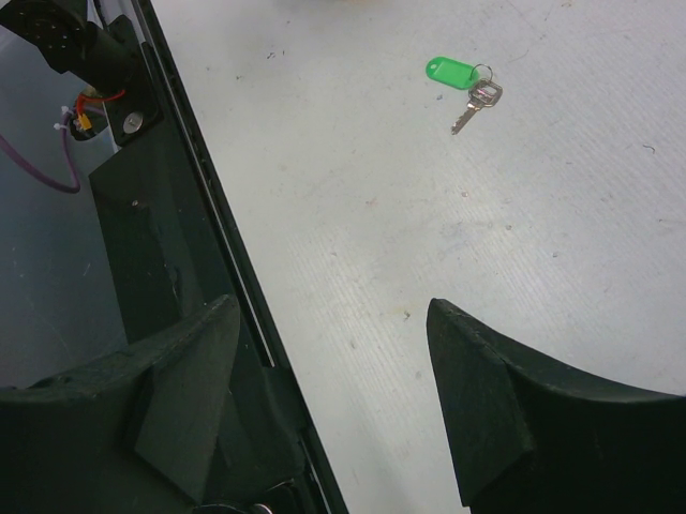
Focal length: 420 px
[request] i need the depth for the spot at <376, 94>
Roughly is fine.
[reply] approx. 39 centimetres
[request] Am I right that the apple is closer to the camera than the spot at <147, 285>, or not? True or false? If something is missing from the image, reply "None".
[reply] None
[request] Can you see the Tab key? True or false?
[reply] false
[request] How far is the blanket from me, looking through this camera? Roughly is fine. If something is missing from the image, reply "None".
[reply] None
